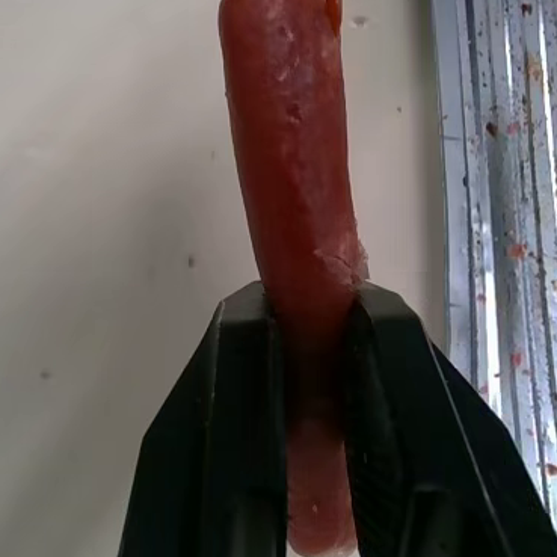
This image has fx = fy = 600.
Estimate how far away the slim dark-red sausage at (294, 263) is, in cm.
8.2
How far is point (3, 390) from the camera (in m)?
0.155
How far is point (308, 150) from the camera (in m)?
0.077
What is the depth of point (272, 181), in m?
0.078
